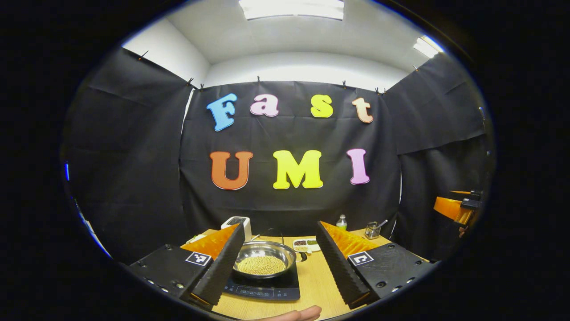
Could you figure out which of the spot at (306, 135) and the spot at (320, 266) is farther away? The spot at (306, 135)
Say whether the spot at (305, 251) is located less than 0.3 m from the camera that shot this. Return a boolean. False
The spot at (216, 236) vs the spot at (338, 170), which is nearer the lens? The spot at (216, 236)
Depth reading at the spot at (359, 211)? 0.855 m
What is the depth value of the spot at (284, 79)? 1.116 m
